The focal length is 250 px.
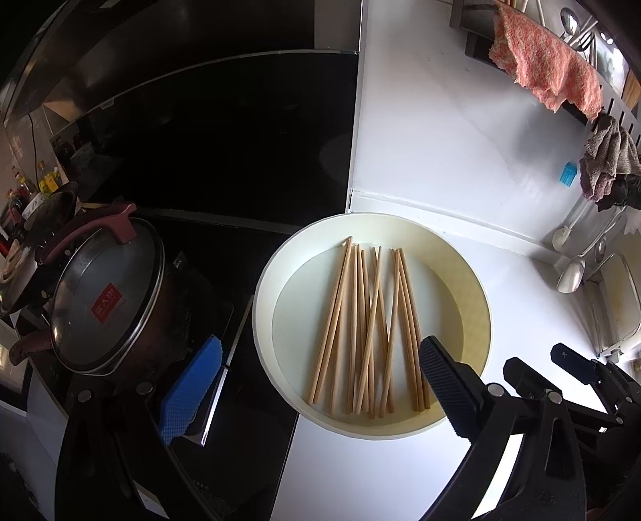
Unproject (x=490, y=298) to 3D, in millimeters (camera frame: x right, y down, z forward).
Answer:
(296, 53, 353)

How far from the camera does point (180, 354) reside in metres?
0.24

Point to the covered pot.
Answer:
[106,296]

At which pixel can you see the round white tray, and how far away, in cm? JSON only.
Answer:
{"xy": [473, 296], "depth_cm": 28.7}

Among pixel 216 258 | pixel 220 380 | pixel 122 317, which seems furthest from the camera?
pixel 216 258

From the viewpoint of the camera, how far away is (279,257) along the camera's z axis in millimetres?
304

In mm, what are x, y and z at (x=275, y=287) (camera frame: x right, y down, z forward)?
(-58, 25, 311)

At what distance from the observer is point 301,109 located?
249mm

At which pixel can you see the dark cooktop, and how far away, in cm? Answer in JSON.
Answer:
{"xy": [212, 257], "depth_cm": 39.4}

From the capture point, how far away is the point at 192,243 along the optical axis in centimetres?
41.2

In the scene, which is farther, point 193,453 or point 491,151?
point 491,151

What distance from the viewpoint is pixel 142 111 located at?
0.26 meters

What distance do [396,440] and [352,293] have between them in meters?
0.20

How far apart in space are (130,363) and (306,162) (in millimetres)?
315

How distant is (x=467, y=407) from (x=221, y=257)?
40.0cm

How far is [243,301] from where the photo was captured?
34.7 centimetres

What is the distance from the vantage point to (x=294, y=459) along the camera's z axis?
8.92 inches

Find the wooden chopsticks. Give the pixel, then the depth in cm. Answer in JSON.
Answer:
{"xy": [370, 325], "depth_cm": 29.4}

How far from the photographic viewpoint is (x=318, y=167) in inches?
12.42

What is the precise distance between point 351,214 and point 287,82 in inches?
7.76

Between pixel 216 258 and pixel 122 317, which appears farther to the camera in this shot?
pixel 216 258
